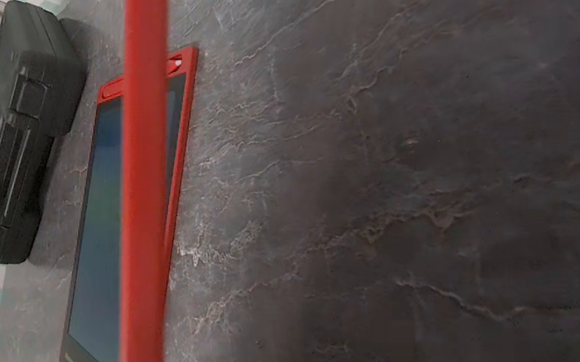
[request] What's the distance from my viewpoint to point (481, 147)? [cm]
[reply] Roughly 15.6 cm.
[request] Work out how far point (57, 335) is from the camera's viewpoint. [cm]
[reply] Roughly 36.4 cm.
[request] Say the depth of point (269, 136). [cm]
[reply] Roughly 21.7 cm.
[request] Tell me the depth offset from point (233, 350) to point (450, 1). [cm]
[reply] Roughly -4.0 cm.
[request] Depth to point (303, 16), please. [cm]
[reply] Roughly 21.5 cm.
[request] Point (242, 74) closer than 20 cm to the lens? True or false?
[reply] False.
